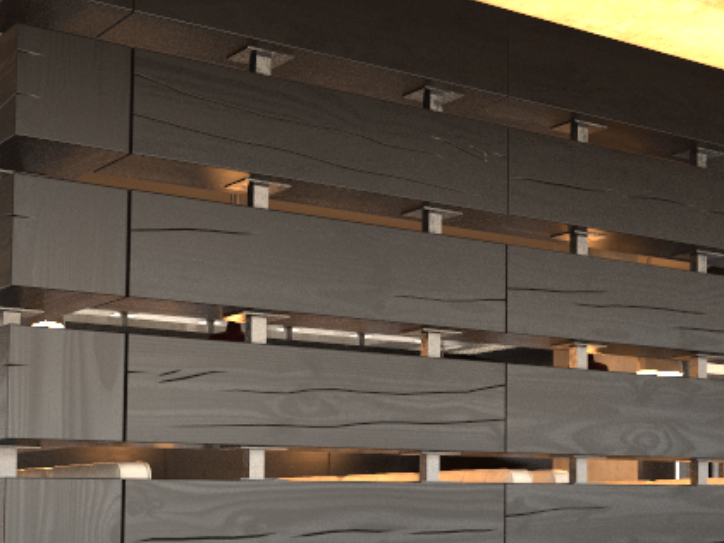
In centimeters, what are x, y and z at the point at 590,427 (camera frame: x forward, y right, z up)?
(474, 76, -52)

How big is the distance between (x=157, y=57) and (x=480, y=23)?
109 cm

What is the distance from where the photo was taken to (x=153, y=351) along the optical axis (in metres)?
4.06

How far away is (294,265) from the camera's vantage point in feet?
14.1

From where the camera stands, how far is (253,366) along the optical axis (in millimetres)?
4188

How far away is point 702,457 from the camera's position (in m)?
4.97

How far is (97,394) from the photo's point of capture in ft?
13.0

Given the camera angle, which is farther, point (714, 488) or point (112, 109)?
point (714, 488)

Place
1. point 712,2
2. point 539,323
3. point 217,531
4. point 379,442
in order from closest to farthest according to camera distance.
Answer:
point 217,531, point 379,442, point 539,323, point 712,2

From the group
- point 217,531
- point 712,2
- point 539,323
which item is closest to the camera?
point 217,531

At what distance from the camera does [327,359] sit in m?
4.30

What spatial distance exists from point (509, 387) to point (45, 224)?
148cm

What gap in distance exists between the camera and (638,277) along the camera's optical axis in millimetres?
4924

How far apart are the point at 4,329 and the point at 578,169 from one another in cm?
192

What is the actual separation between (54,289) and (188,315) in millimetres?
516

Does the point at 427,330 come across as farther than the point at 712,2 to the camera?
No

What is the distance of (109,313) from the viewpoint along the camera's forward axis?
10296mm

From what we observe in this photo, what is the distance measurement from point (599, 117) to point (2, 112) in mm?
1913

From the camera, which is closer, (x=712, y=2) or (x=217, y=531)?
(x=217, y=531)

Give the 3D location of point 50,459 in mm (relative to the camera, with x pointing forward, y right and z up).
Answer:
(9804, -1939, -1236)

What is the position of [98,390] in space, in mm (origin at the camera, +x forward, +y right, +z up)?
(3971, -663, -322)

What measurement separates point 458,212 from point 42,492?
1.57 meters

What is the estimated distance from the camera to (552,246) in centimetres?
860
